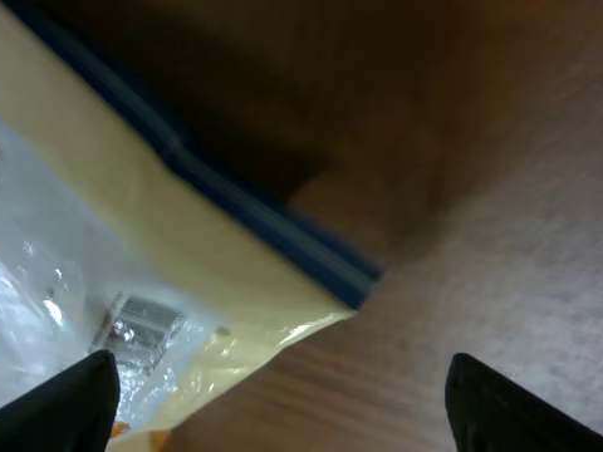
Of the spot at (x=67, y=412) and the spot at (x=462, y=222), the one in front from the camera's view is the spot at (x=67, y=412).
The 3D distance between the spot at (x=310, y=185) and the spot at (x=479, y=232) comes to 4.6 cm.
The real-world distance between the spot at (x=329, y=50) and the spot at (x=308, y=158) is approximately 2.8 cm.
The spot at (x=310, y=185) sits 11.6 cm from the camera.
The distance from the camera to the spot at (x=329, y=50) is 10.0 cm.
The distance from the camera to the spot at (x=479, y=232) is 10.9 cm.
